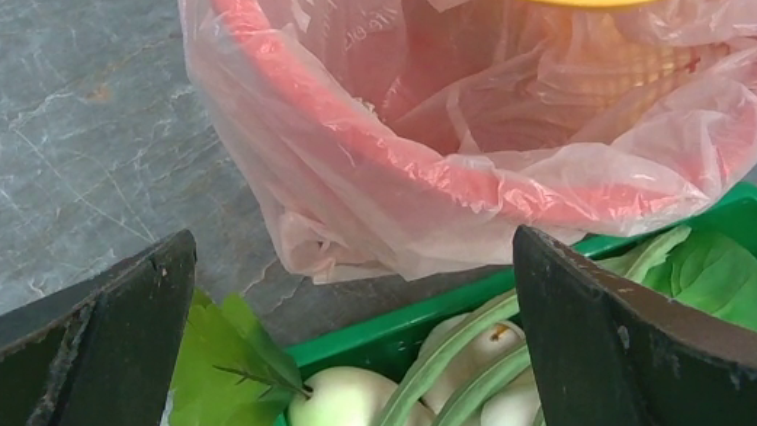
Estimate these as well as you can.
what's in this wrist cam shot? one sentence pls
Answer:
Two dark gripper fingers are over a green crate of pale round vegetables, long green beans and leaves, with a bin lined with a clear plastic bag behind it on a grey stone-look surface.
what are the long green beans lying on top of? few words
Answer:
pale round vegetables
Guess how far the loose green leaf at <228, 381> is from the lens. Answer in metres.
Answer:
about 0.249 m
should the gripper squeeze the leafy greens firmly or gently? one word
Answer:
Gently
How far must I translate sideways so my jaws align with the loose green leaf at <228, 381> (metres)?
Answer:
left: 0.056 m
